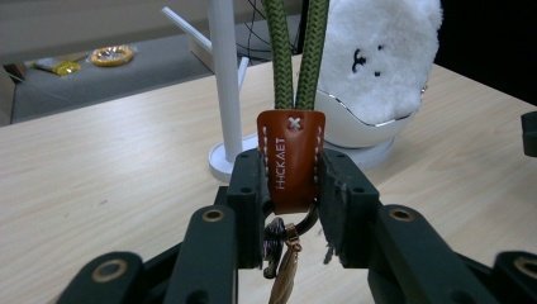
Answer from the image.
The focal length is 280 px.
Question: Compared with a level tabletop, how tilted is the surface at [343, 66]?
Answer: 69 deg.

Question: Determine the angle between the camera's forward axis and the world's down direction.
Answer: 48 deg.

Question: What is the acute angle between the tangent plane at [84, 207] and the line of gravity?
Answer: 90 deg.

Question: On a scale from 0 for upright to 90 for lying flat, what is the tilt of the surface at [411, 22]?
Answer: 8 deg.

